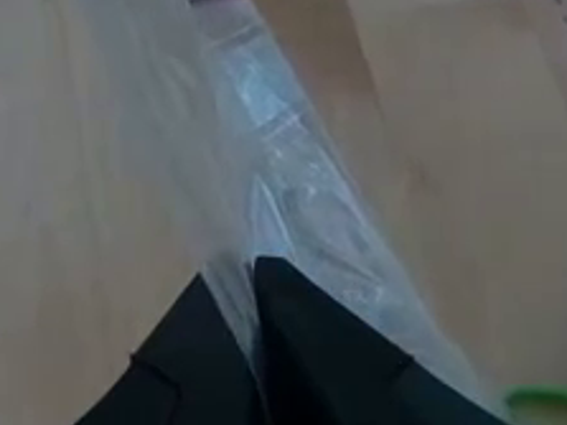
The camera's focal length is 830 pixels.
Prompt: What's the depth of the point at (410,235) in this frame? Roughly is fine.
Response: ~0.19m

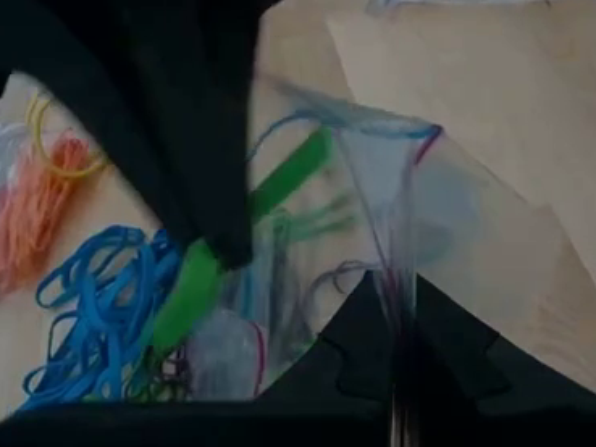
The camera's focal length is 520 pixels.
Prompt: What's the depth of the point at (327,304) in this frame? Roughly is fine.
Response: ~0.31m

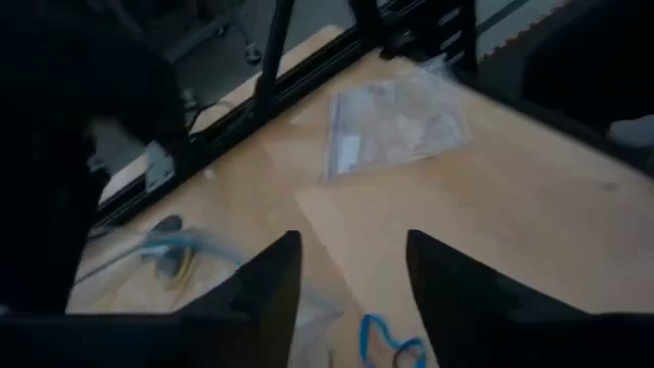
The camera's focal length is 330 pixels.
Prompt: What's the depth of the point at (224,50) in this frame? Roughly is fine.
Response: ~2.78m

